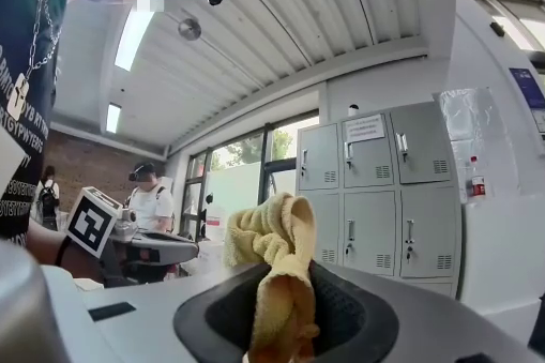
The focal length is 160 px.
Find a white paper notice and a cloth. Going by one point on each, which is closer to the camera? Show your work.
White paper notice: at (366, 129), depth ≈ 86.9 cm
Cloth: at (276, 233), depth ≈ 10.5 cm
Comparison: 10.5 < 86.9
Closer: cloth
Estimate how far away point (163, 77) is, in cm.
170.6
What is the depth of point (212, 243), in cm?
180.2
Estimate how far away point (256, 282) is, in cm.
8.6
